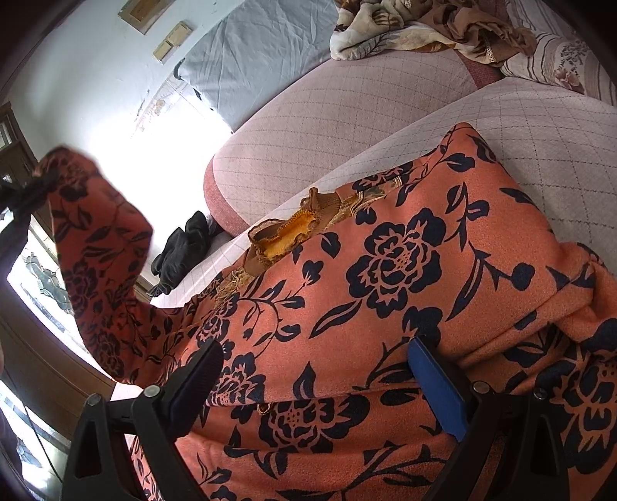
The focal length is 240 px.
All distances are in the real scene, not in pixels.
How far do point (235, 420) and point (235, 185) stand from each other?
0.49 metres

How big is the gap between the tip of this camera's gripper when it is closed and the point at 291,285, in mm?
67

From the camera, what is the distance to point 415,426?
7.7 cm

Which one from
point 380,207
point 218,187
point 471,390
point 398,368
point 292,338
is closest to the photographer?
point 471,390

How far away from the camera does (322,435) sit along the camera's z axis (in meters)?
0.10

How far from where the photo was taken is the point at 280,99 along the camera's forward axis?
42.7cm

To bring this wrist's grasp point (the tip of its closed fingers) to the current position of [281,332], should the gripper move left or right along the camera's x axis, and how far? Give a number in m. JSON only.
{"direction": "left", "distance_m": 0.023}

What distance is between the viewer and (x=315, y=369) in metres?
0.13

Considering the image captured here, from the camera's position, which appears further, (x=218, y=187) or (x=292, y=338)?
(x=218, y=187)

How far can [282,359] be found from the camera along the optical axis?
14.8cm

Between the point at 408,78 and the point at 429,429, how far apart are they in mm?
513

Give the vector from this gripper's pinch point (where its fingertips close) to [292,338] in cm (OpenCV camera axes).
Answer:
(-1.5, 0.9, 2.6)

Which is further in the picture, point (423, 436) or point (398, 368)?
point (398, 368)

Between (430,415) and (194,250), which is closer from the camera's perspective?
(430,415)

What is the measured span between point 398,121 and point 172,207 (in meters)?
0.95

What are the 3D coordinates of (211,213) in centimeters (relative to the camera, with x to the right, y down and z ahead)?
(-27.0, -15.4, 57.9)

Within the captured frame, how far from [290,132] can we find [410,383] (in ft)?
1.58

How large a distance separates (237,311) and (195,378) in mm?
140

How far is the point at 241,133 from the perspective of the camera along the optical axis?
48.3cm

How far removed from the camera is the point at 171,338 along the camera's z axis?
0.956 ft

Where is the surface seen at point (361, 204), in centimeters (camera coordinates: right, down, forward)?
(4.7, -6.5, 22.2)

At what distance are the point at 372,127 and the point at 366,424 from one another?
465mm

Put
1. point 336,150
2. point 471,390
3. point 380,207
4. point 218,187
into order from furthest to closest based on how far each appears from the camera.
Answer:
point 218,187 > point 336,150 > point 380,207 > point 471,390

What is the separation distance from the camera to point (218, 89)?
476mm

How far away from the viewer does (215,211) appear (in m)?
0.57

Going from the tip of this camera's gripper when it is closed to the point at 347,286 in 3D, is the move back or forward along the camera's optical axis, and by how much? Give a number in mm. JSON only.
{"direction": "forward", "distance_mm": 22}

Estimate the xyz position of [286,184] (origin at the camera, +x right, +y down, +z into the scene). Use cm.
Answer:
(-5.7, -18.6, 48.3)
